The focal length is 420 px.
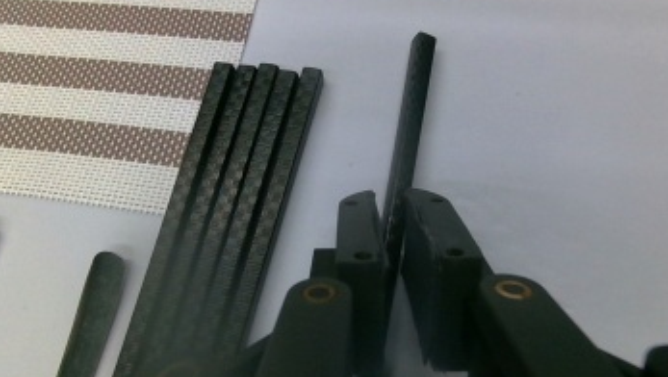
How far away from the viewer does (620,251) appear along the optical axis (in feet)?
0.339

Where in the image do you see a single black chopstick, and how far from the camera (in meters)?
(411, 116), 0.121 meters

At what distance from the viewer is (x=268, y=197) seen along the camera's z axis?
0.114 metres

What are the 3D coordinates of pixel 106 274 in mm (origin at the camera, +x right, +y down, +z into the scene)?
(-61, 23, 114)

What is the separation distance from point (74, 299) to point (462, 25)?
0.139m

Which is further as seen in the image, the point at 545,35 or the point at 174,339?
the point at 545,35

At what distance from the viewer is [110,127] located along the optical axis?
0.437 feet

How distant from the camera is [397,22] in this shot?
0.441 ft

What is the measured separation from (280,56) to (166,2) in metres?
0.048

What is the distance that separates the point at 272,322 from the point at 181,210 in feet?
0.129

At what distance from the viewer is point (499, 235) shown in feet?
0.356

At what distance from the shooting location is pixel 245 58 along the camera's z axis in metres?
0.136

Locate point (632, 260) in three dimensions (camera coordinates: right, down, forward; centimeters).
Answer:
(7.6, 1.8, 10.2)

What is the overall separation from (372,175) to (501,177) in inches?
1.40

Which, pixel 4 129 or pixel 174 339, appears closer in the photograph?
pixel 174 339

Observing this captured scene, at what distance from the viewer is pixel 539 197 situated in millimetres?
111

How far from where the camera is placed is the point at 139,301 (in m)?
0.109
